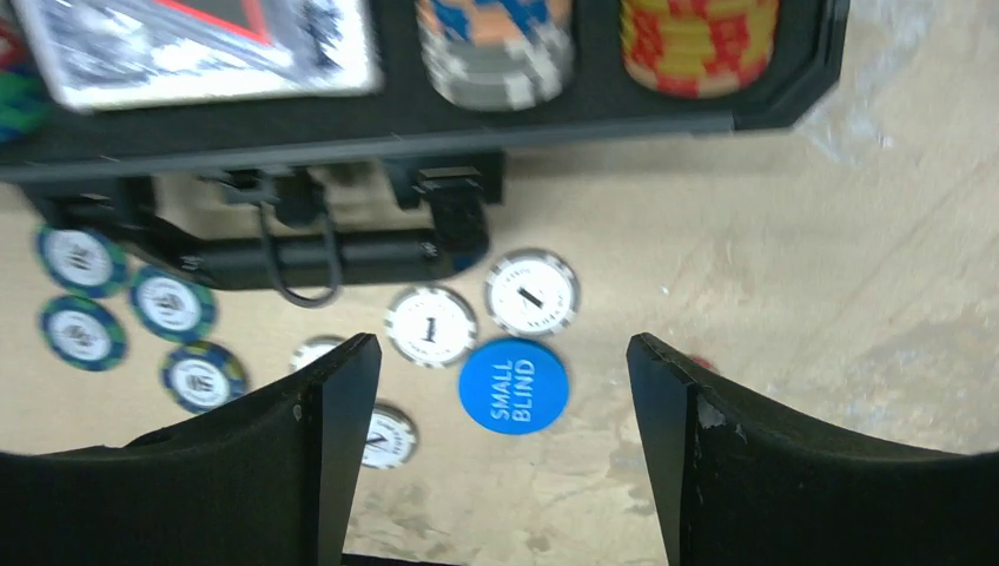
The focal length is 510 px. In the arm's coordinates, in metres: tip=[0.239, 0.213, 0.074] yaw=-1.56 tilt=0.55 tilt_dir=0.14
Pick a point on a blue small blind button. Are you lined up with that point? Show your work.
Blue small blind button: pixel (515, 377)
Spot straight below the gripper: (517, 271)
Gap right in the picture ≈ -0.001 m
Gap up in the picture ≈ -0.049 m
Picture right, in the arm's axes = (cos(yaw), sin(yaw)) = (cos(-1.56), sin(-1.56)) = (0.011, -1.000)
Picture up, in the arm's axes = (-sin(yaw), cos(yaw)) = (1.000, 0.011)
Move = gap right · picture right + gap up · picture up = -0.001 · (0.011, -1.000) + (-0.049) · (1.000, 0.011) = (-0.049, 0.000) m
Goal = tip + move = (0.239, 0.213) + (-0.049, 0.000) = (0.190, 0.213) m
Length of the move = √((-0.049)² + 0.000²) = 0.049 m
Lined up (within 0.02 m)? 0.049 ≥ 0.02, so no
